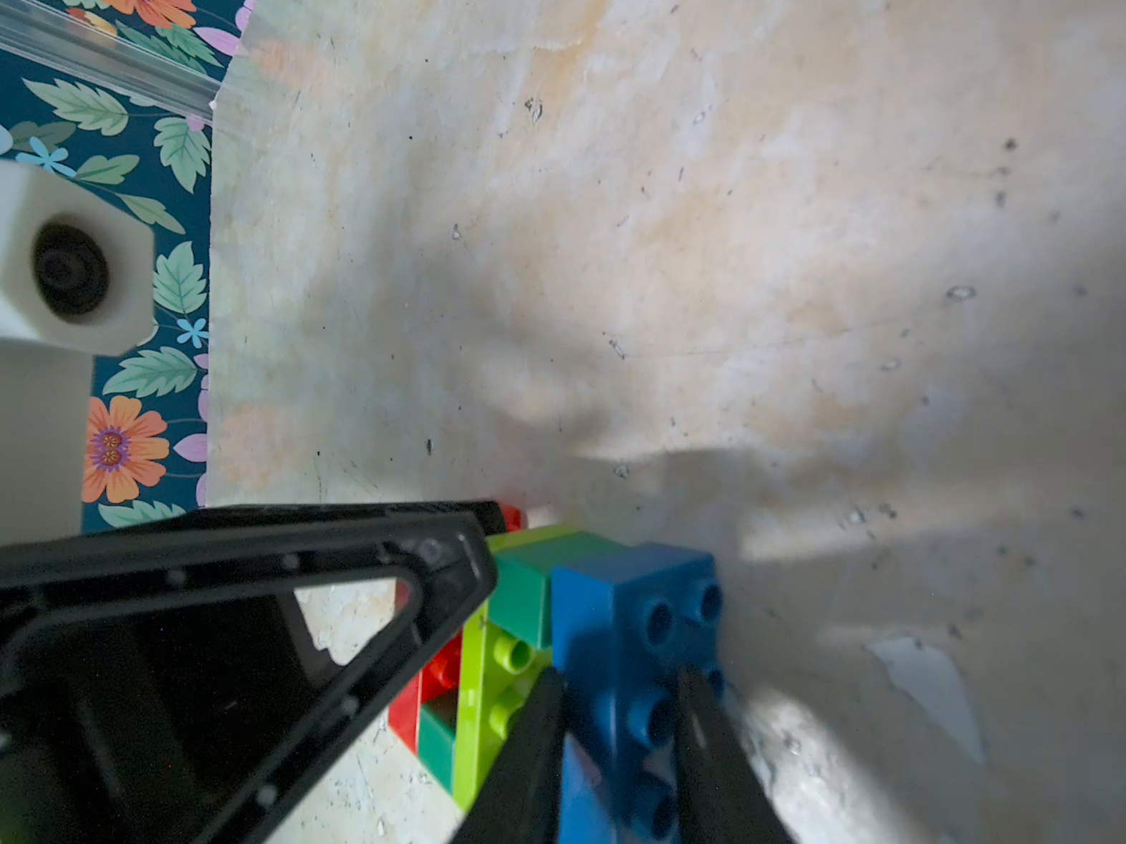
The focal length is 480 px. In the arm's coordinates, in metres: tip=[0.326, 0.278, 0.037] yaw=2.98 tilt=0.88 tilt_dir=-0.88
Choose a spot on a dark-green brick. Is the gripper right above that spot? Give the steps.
Dark-green brick: at (526, 595)
Where the gripper would land: (608, 692)
Gap right in the picture ≈ -0.018 m
Gap up in the picture ≈ 0.016 m
Picture right, in the arm's axes = (cos(yaw), sin(yaw)) = (cos(2.98), sin(2.98)) = (-0.987, 0.161)
Picture up, in the arm's axes = (-sin(yaw), cos(yaw)) = (-0.161, -0.987)
Move = gap right × picture right + gap up × picture up = -0.018 × (-0.987, 0.161) + 0.016 × (-0.161, -0.987) = (0.015, -0.019) m
New position = tip + move = (0.326, 0.278) + (0.015, -0.019) = (0.341, 0.259) m
Distance to move = √(0.015² + (-0.019)²) = 0.024 m
Lined up (within 0.02 m)? 0.024 ≥ 0.02, so no
